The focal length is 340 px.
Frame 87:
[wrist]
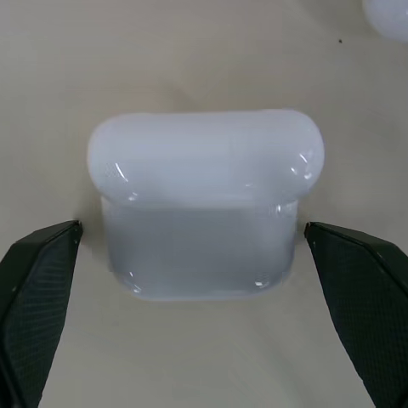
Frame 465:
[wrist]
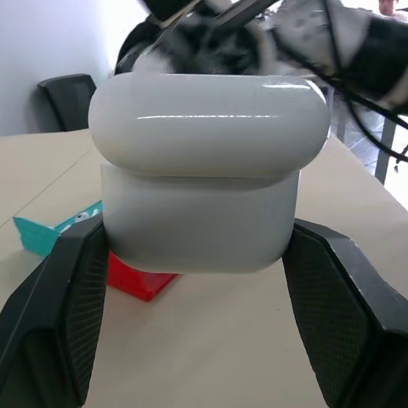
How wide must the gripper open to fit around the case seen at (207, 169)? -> 0.048 m.
